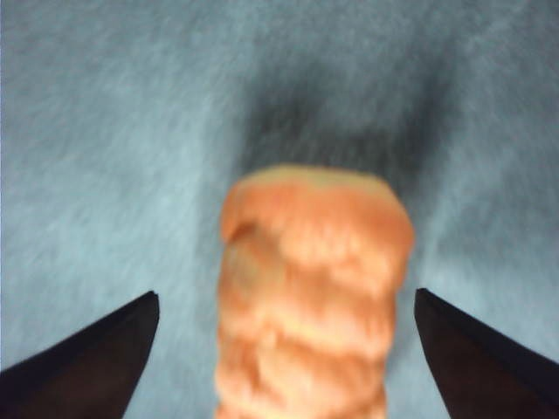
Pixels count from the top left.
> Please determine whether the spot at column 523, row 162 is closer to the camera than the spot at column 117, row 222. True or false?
True
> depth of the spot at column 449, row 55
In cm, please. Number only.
11.8
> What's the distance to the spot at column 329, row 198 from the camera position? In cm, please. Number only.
10.5
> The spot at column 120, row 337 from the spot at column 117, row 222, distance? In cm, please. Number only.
6.5
